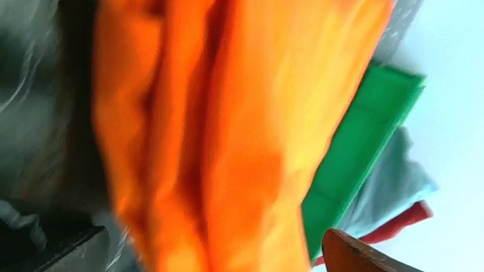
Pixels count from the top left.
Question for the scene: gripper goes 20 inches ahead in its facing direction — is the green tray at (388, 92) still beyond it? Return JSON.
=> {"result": false}
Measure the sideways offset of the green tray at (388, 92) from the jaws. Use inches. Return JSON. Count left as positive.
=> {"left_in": -8.1}
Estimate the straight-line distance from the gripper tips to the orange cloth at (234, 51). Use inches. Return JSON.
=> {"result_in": 2.8}
